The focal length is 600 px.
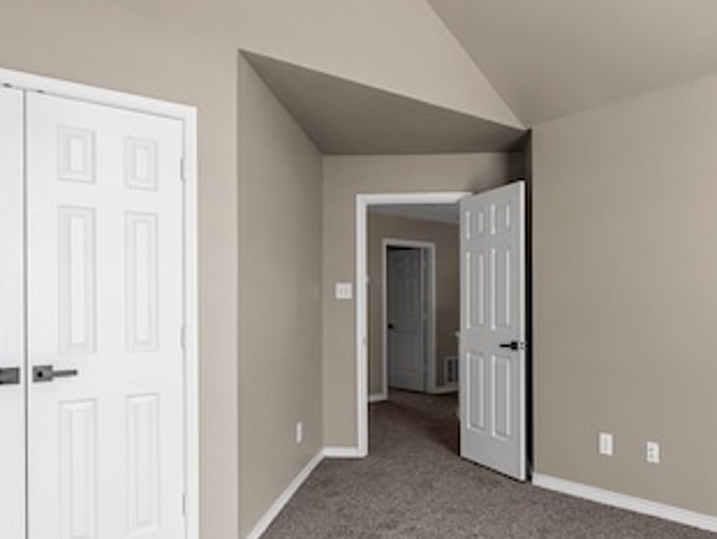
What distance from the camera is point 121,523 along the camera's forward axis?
257cm

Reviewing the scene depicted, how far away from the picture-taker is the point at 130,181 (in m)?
2.62

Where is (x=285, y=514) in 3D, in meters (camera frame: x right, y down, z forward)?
(-0.39, 1.40, 3.44)

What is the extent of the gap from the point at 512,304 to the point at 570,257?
52 centimetres

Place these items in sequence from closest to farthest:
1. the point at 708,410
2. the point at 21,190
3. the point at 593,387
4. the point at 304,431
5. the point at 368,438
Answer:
1. the point at 21,190
2. the point at 708,410
3. the point at 593,387
4. the point at 304,431
5. the point at 368,438

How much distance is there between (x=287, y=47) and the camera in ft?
9.80

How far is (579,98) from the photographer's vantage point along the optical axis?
11.6 feet

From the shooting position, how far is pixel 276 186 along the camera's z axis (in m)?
3.55

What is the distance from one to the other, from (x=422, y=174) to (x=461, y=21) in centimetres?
136

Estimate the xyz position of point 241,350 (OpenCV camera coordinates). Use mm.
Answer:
(-546, 398, 2975)

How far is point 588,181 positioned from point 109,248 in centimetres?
269

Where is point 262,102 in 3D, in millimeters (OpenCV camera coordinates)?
(-481, -868, 3248)

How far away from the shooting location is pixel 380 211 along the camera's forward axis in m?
7.09

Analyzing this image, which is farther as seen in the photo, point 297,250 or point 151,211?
point 297,250

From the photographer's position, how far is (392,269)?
8.17 metres

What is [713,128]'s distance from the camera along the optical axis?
3017 mm

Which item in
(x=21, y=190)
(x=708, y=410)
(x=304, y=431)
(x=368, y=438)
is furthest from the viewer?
(x=368, y=438)

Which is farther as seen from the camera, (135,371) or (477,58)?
(477,58)

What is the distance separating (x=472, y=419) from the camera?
4.40 m

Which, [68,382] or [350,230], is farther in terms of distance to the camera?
[350,230]

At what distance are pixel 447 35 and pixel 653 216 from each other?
159 cm

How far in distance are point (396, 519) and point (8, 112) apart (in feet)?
8.63

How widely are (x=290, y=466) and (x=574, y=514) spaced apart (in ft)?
5.73
